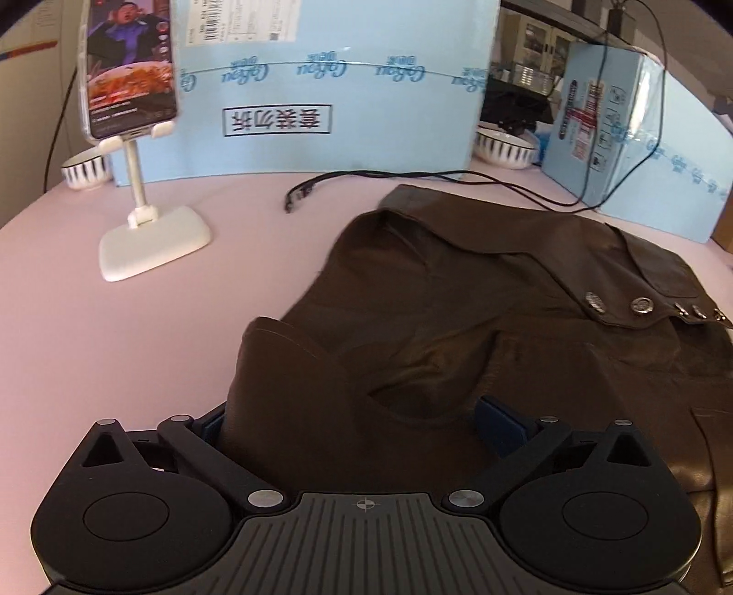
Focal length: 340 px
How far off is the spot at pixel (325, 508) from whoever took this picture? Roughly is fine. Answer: approx. 6 cm
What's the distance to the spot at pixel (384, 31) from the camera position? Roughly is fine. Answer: approx. 28 cm
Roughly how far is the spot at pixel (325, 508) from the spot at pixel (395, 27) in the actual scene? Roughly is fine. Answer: approx. 41 cm
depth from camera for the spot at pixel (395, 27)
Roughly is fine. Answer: approx. 27 cm
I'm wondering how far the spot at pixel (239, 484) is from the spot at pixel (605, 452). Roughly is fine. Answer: approx. 9 cm
